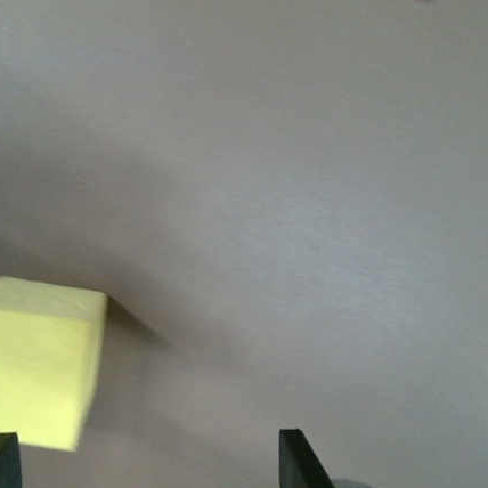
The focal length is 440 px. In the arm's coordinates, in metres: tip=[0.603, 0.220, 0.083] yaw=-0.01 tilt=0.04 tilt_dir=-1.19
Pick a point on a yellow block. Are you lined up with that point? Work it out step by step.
Yellow block: pixel (21, 339)
Where the gripper would land: (156, 357)
Offset right in the picture: about -0.056 m
Offset up in the picture: about 0.028 m
Picture right, in the arm's axes = (cos(yaw), sin(yaw)) = (cos(-0.01), sin(-0.01)) = (1.000, -0.010)
Picture up, in the arm's axes = (-sin(yaw), cos(yaw)) = (0.010, 1.000)
Move = offset right * picture right + offset up * picture up = -0.056 * (1.000, -0.010) + 0.028 * (0.010, 1.000) = (-0.056, 0.029) m
Goal = tip + move = (0.603, 0.220) + (-0.056, 0.029) = (0.547, 0.249) m
Length of the move = sqrt((-0.056)^2 + 0.029^2) = 0.063 m
Lined up (within 0.02 m)? 0.063 >= 0.02, so no
